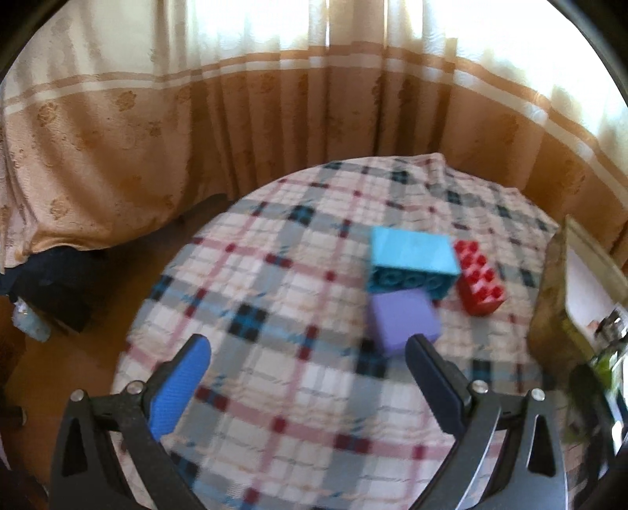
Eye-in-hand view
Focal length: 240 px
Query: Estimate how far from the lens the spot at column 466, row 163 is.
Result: Around 41.4 cm.
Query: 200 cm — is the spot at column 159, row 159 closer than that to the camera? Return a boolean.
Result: True
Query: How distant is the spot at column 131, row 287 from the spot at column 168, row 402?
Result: Around 116.8 cm.
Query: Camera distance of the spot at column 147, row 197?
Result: Around 79.9 cm.
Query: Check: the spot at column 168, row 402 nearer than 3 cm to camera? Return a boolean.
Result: False
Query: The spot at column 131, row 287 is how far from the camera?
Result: Around 92.3 cm.
